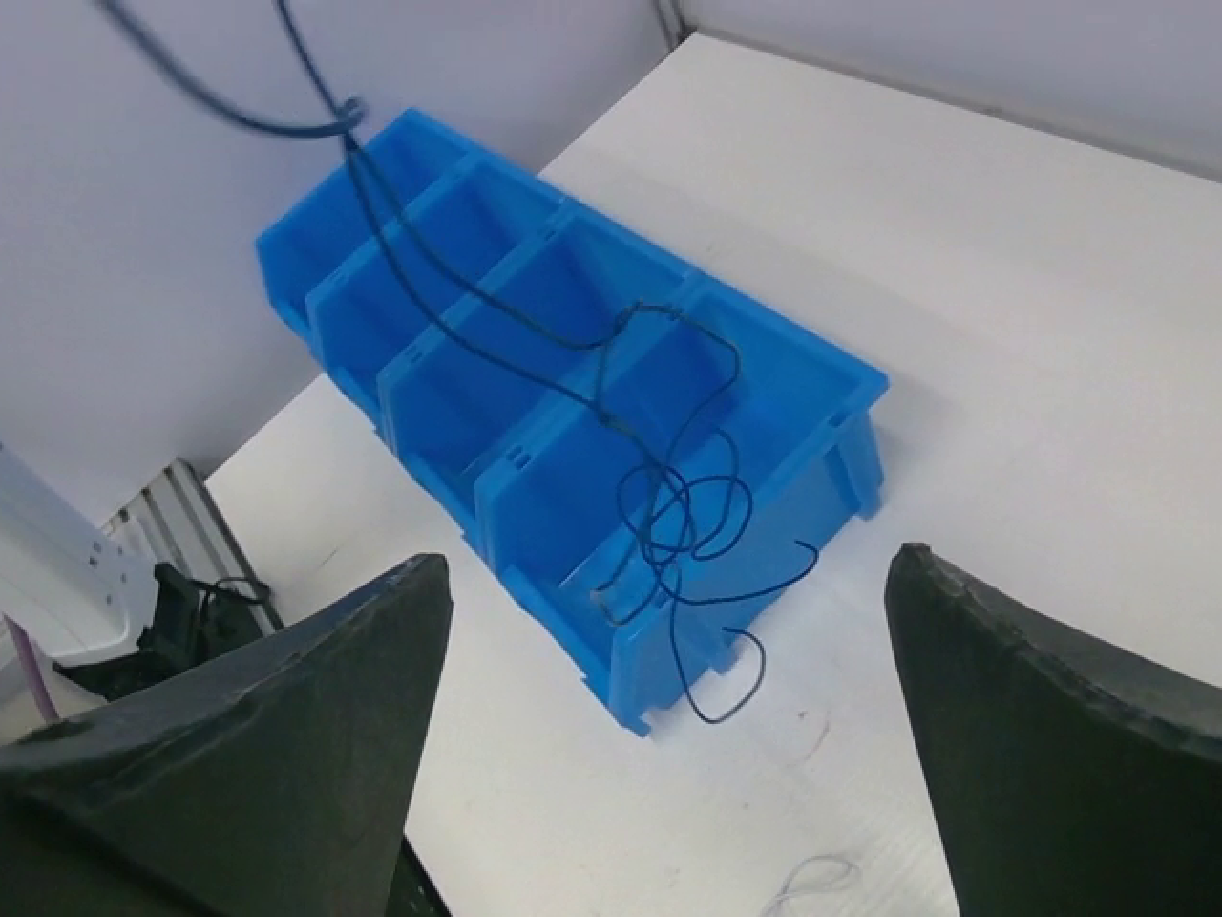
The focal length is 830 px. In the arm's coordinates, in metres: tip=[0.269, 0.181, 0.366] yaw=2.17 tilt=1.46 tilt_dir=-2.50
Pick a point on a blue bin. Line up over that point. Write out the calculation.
Blue bin: at (558, 526)
Where the gripper would land: (909, 847)
Error right in the image ≈ -0.193 m
Error up in the image ≈ 0.201 m
Image right, in the arm's axes = (cos(yaw), sin(yaw)) = (cos(2.17), sin(2.17)) = (-0.564, 0.826)
Image up, in the arm's axes = (-sin(yaw), cos(yaw)) = (-0.826, -0.564)
Move = error right * image right + error up * image up = -0.193 * (-0.564, 0.826) + 0.201 * (-0.826, -0.564) = (-0.057, -0.273) m
New position = tip + move = (0.269, 0.181) + (-0.057, -0.273) = (0.212, -0.092) m
Distance to move = sqrt((-0.057)^2 + (-0.273)^2) = 0.279 m
Lined up before the move (within 0.02 m)? 0.279 >= 0.02, so no
